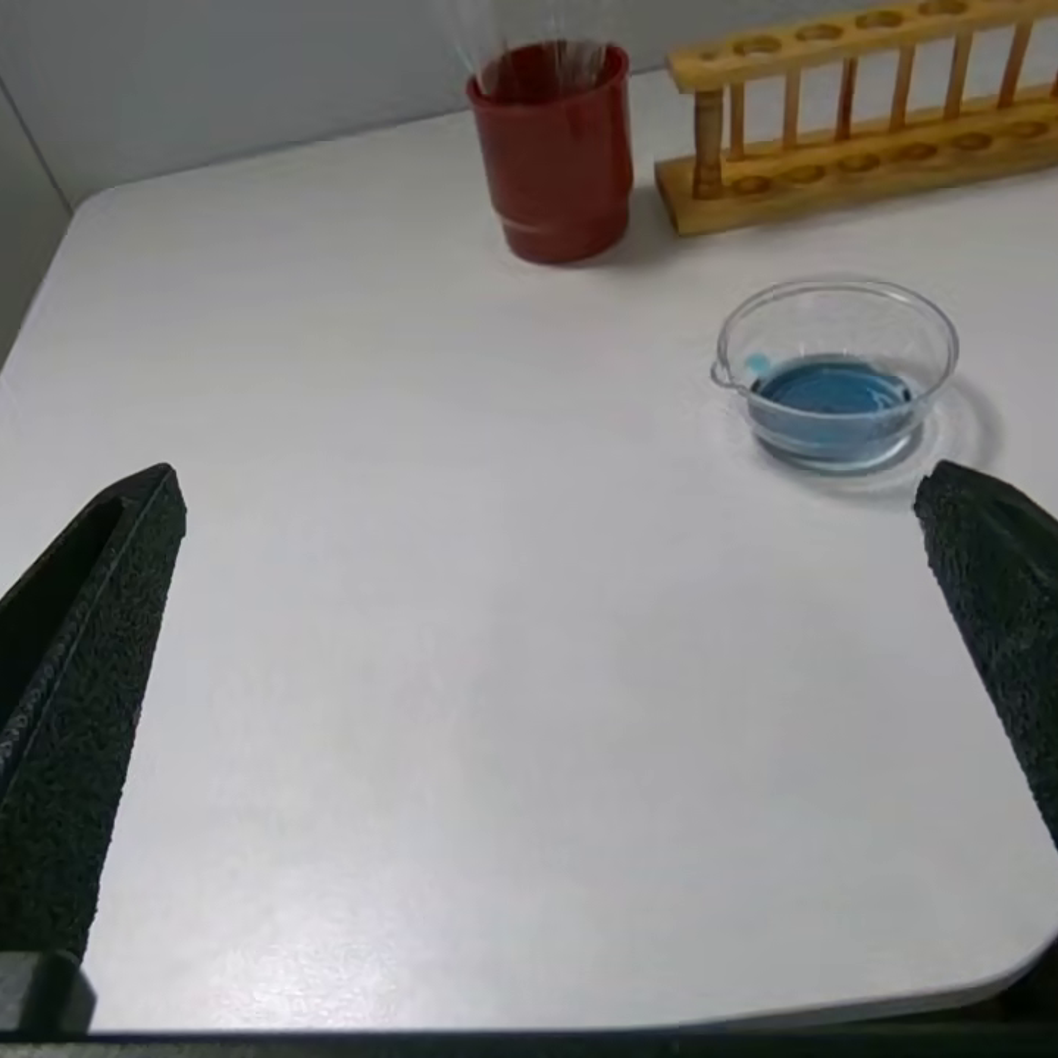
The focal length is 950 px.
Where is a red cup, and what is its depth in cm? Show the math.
Location: (553, 137)
Endpoints: (484, 156), (629, 149)
Size in pixels = √((629 - 484)² + (156 - 149)²) = 145 px
Physical size ≈ 7.4 cm
Distance from the camera = focal length × physical size / size in pixels = 950 × 7.4 / 145 = 48.5 cm
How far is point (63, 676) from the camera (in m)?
0.09
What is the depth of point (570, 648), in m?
0.34
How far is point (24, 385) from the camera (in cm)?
53.6
